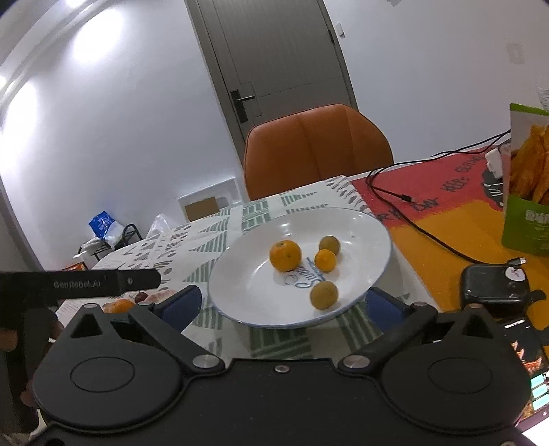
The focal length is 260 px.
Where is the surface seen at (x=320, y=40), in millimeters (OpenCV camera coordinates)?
(263, -1255, 1383)

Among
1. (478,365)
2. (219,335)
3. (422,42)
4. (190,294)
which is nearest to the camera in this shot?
(478,365)

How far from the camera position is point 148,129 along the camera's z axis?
5.098 ft

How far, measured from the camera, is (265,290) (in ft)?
0.94

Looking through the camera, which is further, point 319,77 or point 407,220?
point 319,77

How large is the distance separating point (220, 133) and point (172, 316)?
1706 millimetres

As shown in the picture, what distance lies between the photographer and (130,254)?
1.788 feet

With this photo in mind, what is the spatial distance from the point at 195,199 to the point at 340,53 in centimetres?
145.5

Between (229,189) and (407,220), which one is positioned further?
(229,189)

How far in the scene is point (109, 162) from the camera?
1.61 meters

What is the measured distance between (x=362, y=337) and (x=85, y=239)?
2.48 m

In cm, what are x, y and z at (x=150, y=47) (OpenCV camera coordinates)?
(-92.9, -126.1, 129.4)

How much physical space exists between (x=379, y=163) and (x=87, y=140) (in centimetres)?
205.0

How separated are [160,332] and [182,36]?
6.316ft

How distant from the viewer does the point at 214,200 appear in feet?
5.80

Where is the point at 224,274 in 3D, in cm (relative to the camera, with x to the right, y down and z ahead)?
(-6.8, 5.7, 29.7)

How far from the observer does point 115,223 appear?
175.2 centimetres

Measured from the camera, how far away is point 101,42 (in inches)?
46.81

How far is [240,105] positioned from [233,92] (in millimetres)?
102

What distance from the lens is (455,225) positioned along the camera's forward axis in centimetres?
28.8

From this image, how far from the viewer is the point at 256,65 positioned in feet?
4.72

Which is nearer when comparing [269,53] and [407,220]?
[407,220]

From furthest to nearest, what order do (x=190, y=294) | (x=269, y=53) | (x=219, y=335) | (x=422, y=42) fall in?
1. (x=269, y=53)
2. (x=422, y=42)
3. (x=219, y=335)
4. (x=190, y=294)
